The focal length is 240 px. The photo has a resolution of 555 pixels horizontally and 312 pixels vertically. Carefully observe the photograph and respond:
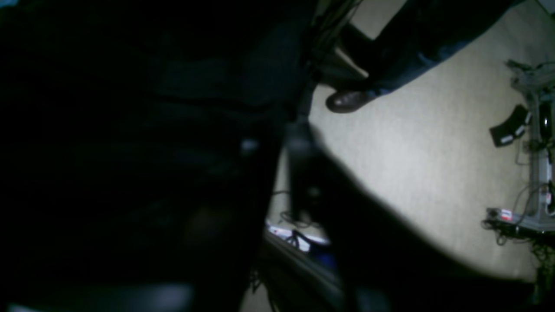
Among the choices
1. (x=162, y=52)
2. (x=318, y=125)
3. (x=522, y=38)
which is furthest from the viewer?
(x=522, y=38)

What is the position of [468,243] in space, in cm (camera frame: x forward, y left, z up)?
(120.5, -96.1, -43.9)

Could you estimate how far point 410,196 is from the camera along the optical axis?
1.15m

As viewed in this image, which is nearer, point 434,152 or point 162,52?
point 162,52

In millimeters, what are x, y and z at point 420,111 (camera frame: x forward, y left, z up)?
(1233, -728, 249)

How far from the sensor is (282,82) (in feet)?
0.60

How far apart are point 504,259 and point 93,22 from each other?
183.2 cm

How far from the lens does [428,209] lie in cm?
116.4

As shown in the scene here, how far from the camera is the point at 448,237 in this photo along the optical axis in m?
1.18

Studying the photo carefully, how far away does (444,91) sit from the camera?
1.30 m

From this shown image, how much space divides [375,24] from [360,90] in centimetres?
42.1

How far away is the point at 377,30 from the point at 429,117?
531mm

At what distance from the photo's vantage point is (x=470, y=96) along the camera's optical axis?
134.0 centimetres

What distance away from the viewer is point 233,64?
0.580 ft

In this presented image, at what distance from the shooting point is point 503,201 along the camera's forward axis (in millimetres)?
1291

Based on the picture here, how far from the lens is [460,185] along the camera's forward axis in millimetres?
1230

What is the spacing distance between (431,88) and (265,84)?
1.41m

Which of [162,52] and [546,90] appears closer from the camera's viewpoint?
[162,52]

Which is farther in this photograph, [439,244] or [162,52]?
[439,244]

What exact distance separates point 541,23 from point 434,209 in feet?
5.56

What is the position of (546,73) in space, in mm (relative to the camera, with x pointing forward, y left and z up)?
(1337, -1543, 500)

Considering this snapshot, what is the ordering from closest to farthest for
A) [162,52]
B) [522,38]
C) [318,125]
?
[162,52]
[318,125]
[522,38]

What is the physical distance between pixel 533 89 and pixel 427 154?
35.86 inches
